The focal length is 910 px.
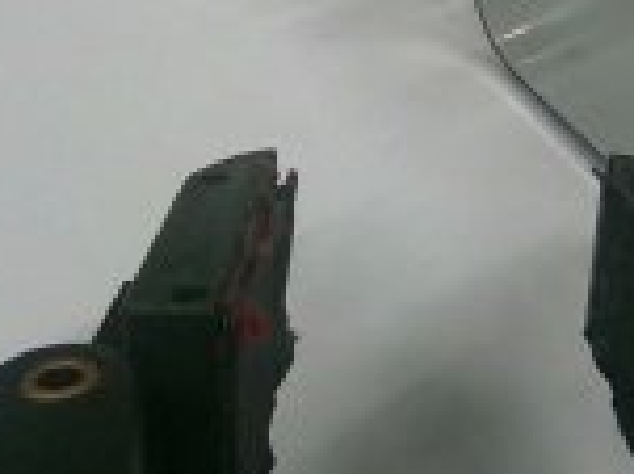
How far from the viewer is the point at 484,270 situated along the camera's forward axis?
0.137 meters

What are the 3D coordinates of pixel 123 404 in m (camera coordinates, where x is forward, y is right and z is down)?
(0.068, -0.014, 0.012)

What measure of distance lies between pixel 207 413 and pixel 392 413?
0.054 metres

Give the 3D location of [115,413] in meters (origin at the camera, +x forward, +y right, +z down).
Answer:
(0.067, -0.014, 0.013)

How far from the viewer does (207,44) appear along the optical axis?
17.1 centimetres

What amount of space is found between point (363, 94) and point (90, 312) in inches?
2.37

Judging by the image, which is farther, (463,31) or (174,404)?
(463,31)

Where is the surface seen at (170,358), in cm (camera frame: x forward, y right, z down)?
(7.4, -1.2, 1.0)

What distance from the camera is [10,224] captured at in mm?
148

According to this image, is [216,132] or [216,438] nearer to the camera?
[216,438]

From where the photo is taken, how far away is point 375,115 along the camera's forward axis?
15.7cm

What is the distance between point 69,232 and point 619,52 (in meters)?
0.088

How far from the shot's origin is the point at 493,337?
0.130 metres

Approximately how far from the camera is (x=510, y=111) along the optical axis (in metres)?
0.156

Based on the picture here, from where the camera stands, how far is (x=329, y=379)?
0.420 feet

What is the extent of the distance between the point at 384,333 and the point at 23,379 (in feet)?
0.224

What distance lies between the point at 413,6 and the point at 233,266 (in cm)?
10.9

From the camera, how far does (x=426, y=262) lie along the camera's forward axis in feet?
0.455

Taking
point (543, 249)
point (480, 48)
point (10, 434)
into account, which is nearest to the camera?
point (10, 434)

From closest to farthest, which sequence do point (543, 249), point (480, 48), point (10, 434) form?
1. point (10, 434)
2. point (543, 249)
3. point (480, 48)

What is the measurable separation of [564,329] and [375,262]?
1.17 inches

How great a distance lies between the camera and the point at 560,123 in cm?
15.2

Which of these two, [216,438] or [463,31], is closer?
[216,438]
